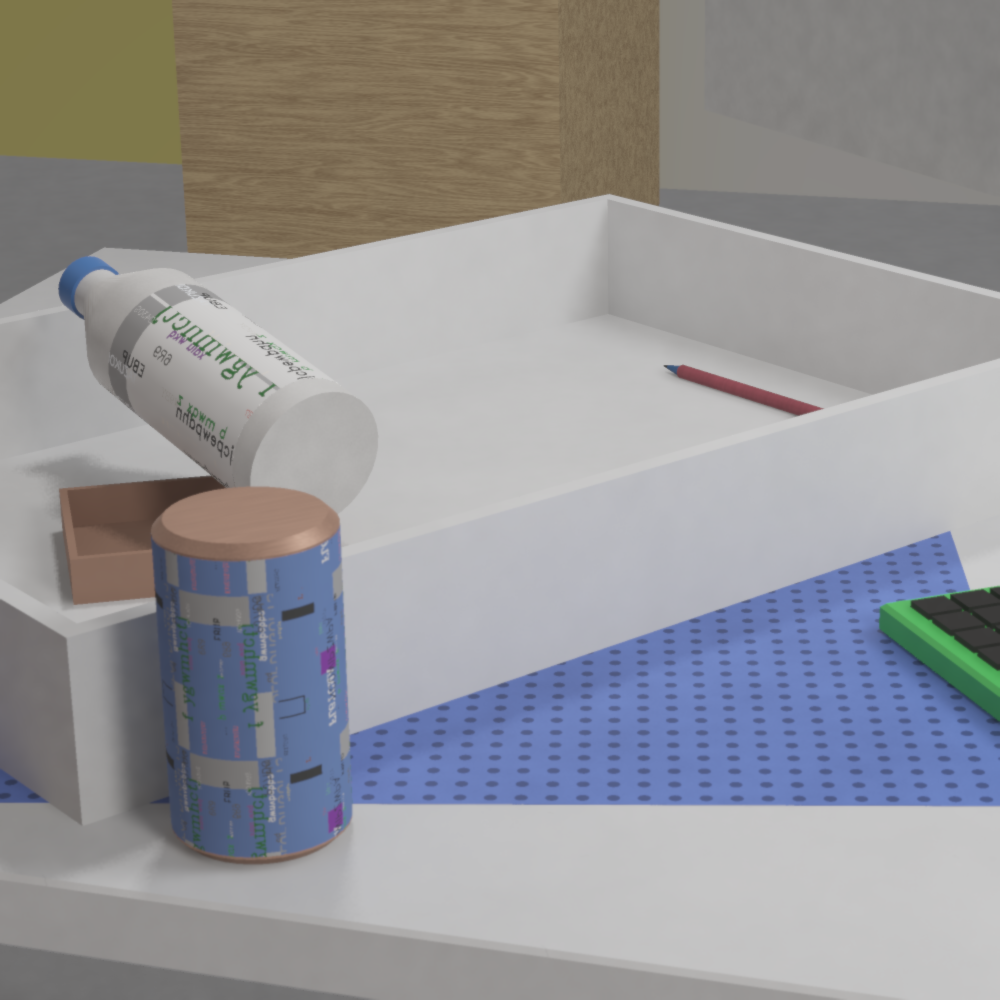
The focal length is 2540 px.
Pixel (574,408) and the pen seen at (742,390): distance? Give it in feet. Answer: The distance separating pixel (574,408) and the pen seen at (742,390) is roughly 0.3ft.
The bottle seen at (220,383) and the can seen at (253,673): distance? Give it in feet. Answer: The distance separating the bottle seen at (220,383) and the can seen at (253,673) is roughly 1.0ft.
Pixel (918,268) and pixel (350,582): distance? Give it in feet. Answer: The distance separating pixel (918,268) and pixel (350,582) is roughly 13.5ft.
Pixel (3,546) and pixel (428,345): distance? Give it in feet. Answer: The distance separating pixel (3,546) and pixel (428,345) is roughly 1.2ft.
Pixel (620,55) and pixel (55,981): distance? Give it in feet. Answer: The distance separating pixel (620,55) and pixel (55,981) is roughly 5.0ft.
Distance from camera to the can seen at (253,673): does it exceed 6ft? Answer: No.
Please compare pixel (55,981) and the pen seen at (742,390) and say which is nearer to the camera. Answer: Measured from the camera, the closer of pixel (55,981) and the pen seen at (742,390) is the pen seen at (742,390).
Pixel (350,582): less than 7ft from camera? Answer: Yes.
